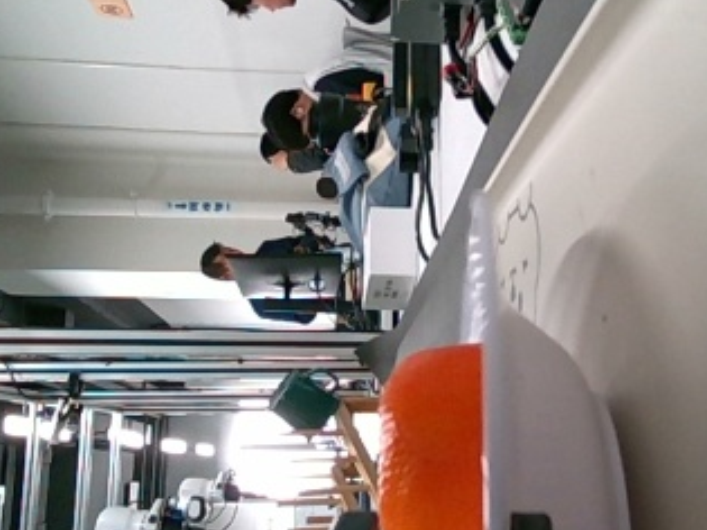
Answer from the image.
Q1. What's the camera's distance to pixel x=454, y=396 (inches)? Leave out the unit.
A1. 8.7

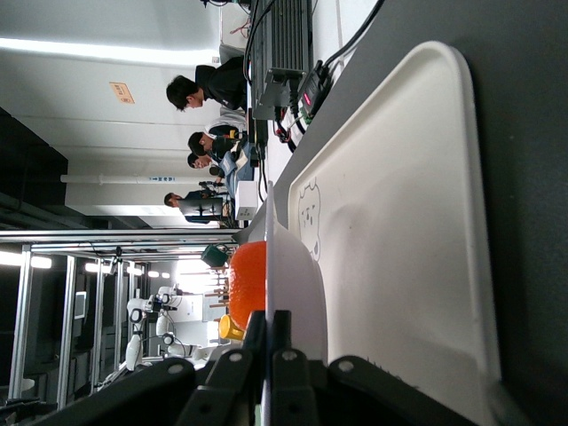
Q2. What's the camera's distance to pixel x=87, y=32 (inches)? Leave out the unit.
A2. 115.2

